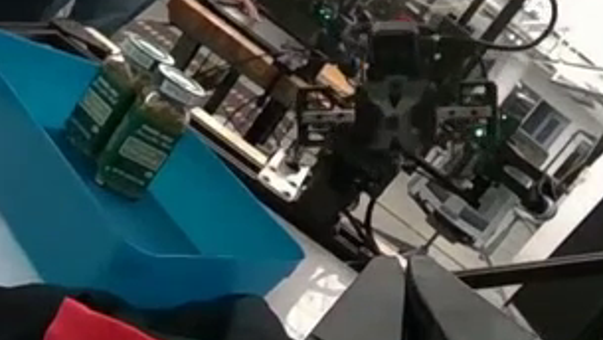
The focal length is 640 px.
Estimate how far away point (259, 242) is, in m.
0.522
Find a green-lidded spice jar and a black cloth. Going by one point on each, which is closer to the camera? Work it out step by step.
Green-lidded spice jar: pixel (149, 133), depth ≈ 52.2 cm
Black cloth: pixel (8, 307), depth ≈ 31.6 cm
Comparison: 31.6 < 52.2
Answer: black cloth
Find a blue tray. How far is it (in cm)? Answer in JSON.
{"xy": [218, 261], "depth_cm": 40.8}
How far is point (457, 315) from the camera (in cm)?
8.0
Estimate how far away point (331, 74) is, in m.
1.971
